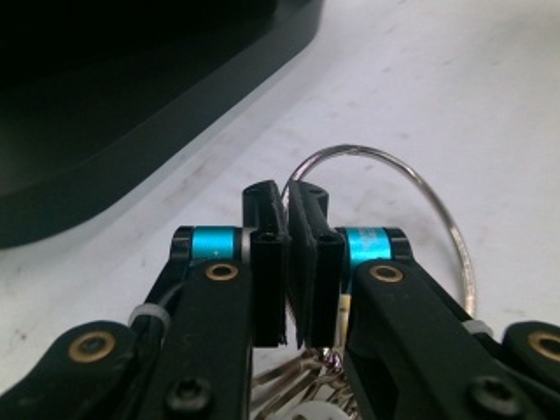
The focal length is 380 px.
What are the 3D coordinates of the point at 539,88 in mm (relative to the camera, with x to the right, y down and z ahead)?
(155, -73, 240)

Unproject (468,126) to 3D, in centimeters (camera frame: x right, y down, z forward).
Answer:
(10.0, -4.5, 21.2)

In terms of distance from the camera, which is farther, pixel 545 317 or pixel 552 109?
pixel 552 109

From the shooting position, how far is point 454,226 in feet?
0.56

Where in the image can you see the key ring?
[438, 200]

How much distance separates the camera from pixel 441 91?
228mm

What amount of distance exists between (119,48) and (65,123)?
60 millimetres

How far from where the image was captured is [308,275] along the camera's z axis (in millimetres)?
81

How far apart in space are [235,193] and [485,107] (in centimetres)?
15.5

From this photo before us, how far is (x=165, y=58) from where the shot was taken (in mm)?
218

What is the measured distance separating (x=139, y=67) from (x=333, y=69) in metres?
0.11

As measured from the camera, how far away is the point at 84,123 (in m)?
0.18

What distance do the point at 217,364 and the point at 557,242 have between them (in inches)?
7.03

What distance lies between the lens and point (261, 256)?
80 mm

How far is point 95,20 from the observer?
0.19 m

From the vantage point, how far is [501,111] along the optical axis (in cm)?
22.3

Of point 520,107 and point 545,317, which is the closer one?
point 545,317

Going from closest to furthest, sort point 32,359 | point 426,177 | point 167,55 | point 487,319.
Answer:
point 32,359
point 487,319
point 426,177
point 167,55
